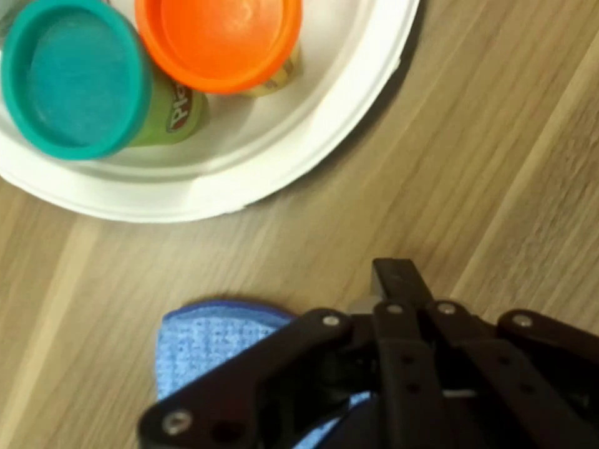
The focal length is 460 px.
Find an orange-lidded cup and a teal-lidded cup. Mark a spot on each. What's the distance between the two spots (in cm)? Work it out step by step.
Orange-lidded cup: at (223, 44), depth ≈ 13.9 cm
Teal-lidded cup: at (95, 103), depth ≈ 14.7 cm
Difference in the image plane ≈ 4.5 cm
Depth difference = 14.7 - 13.9 = 0.8 cm
Distance = √(difference in the image plane² + depth difference²) = √(4.5² + 0.8²) = 4.6 cm
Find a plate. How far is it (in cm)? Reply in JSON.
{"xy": [267, 136], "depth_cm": 18.2}
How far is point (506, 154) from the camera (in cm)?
18.6
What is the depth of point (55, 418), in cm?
22.2
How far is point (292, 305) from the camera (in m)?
0.203
